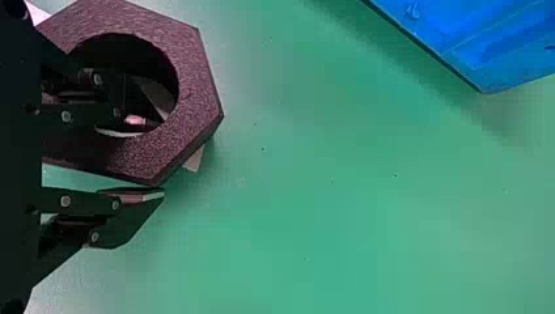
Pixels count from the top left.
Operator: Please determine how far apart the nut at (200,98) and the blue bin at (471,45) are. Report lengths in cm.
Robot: 24.8 centimetres.
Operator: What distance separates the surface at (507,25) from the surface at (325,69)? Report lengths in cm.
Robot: 14.9 centimetres.
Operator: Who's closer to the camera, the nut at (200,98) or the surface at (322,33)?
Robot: The nut at (200,98).
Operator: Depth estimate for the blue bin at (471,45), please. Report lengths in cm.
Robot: 24.9 centimetres.
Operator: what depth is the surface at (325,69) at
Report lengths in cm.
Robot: 23.4 centimetres.
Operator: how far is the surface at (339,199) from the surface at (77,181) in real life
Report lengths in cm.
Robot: 17.6 centimetres.
